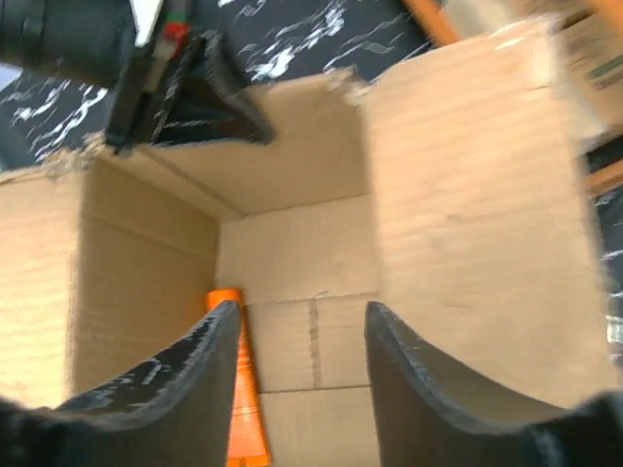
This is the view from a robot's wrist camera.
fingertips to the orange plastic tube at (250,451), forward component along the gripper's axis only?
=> 4.8 cm
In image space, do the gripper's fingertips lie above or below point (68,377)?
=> above
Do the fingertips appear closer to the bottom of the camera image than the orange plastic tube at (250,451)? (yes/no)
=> no
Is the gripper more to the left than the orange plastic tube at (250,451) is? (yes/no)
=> no
